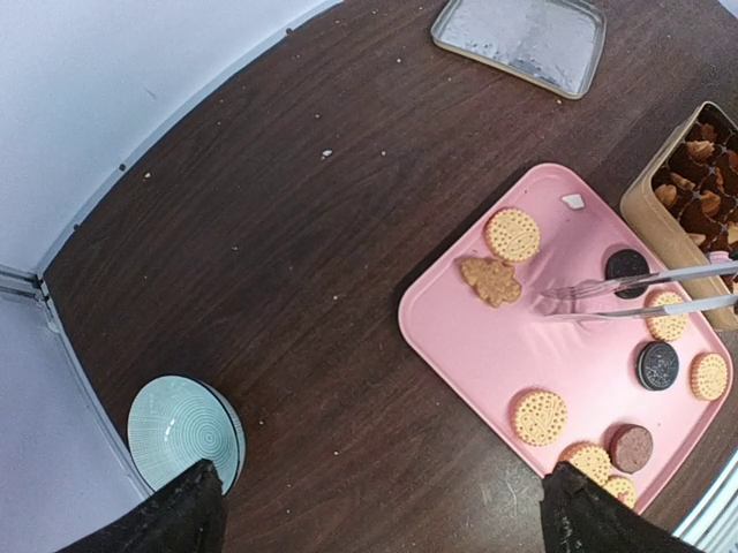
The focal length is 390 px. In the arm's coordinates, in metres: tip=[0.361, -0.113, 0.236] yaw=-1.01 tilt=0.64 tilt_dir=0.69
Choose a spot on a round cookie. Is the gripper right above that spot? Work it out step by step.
Round cookie: pixel (539, 419)
Spot straight below the gripper: (410, 408)
Error right in the image ~ 0.108 m
Error up in the image ~ -0.012 m
Image right, in the arm's axes = (cos(yaw), sin(yaw)) = (cos(-1.01), sin(-1.01)) = (0.532, -0.847)
Image up, in the arm's axes = (-sin(yaw), cos(yaw)) = (0.847, 0.532)
Move = error right * image right + error up * image up = 0.108 * (0.532, -0.847) + (-0.012) * (0.847, 0.532) = (0.047, -0.098) m
Target = tip + move = (0.361, -0.113) + (0.047, -0.098) = (0.408, -0.211) m
Length of the move = sqrt(0.047**2 + (-0.098)**2) = 0.109 m
Lined up (within 0.02 m)? 0.109 >= 0.02, so no
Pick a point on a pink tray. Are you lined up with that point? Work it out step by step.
Pink tray: pixel (492, 354)
Spot straight below the gripper: (410, 408)
Error right in the image ~ 0.069 m
Error up in the image ~ 0.044 m
Image right, in the arm's axes = (cos(yaw), sin(yaw)) = (cos(-1.01), sin(-1.01)) = (0.532, -0.847)
Image up, in the arm's axes = (-sin(yaw), cos(yaw)) = (0.847, 0.532)
Move = error right * image right + error up * image up = 0.069 * (0.532, -0.847) + 0.044 * (0.847, 0.532) = (0.074, -0.035) m
Target = tip + move = (0.361, -0.113) + (0.074, -0.035) = (0.435, -0.148) m
Length of the move = sqrt(0.074**2 + (-0.035)**2) = 0.082 m
Lined up (within 0.02 m)? 0.082 >= 0.02, so no
